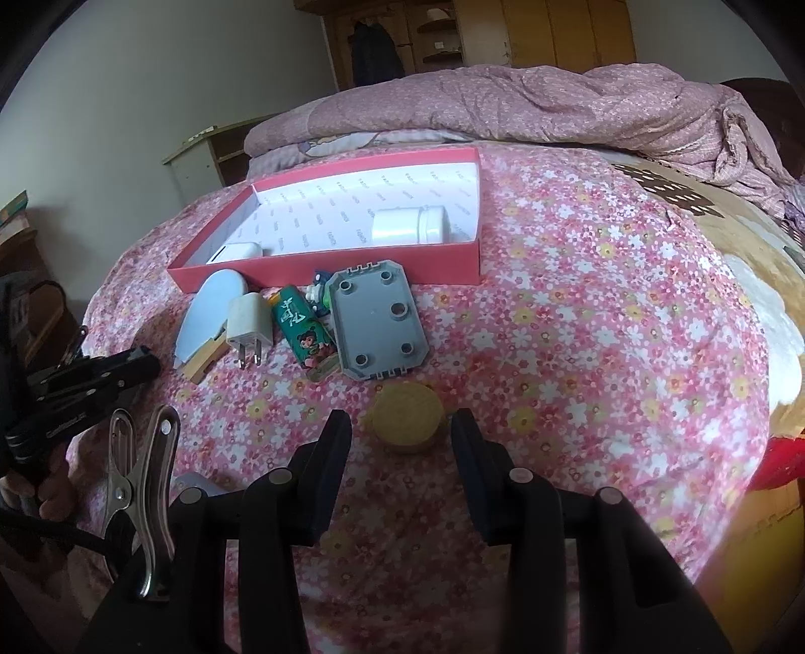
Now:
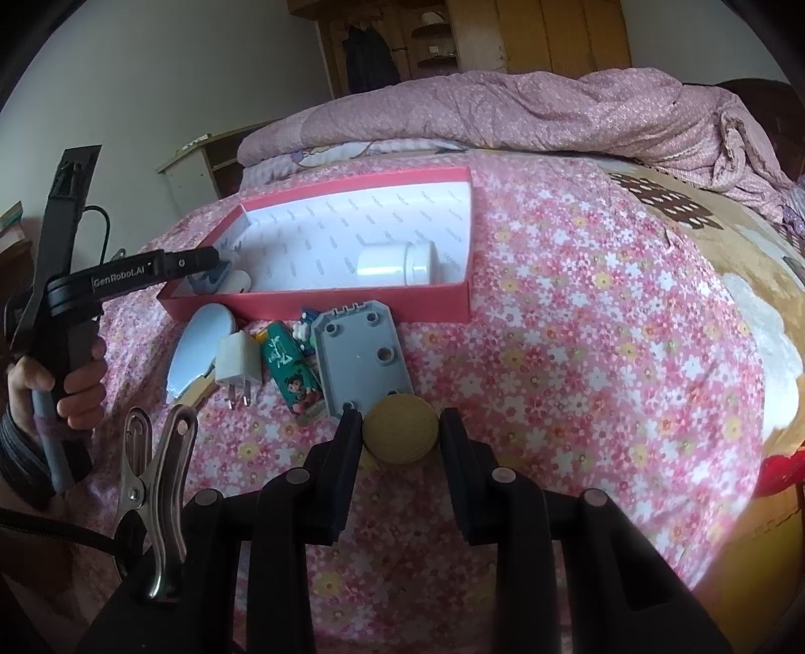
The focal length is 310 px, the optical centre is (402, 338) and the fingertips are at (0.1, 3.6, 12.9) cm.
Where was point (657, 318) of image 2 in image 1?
[660, 285]
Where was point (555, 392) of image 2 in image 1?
[566, 347]
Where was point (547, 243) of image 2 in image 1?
[552, 217]
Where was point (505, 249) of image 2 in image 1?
[513, 222]
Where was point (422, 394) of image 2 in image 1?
[436, 348]
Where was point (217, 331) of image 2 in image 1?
[228, 296]
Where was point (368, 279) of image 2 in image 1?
[382, 240]
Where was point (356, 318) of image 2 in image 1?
[370, 277]
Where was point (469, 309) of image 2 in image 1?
[479, 272]
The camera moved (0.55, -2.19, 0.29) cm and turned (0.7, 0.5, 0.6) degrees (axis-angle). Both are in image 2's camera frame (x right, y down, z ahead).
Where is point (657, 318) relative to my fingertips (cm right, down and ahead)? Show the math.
Match in image 1: (660, 285)
Lens distortion: too large to triangulate
Estimated depth ≈ 14.5 cm
Right of the camera ≈ 15.9 cm
Down from the camera ≈ -1.2 cm
From the fingertips = (right, down, depth) - fingertips = (15.9, -1.2, 14.5) - (0.1, 3.6, 12.9) = (15.8, -4.8, 1.6) cm
Between the fingers? no
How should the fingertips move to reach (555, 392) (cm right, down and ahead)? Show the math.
Match in image 1: (566, 347)
Lens distortion: too large to triangulate
Estimated depth ≈ 14.2 cm
Right of the camera ≈ 7.7 cm
Down from the camera ≈ 2.8 cm
From the fingertips = (right, down, depth) - fingertips = (7.7, 2.8, 14.2) - (0.1, 3.6, 12.9) = (7.6, -0.8, 1.3) cm
Between the fingers? no
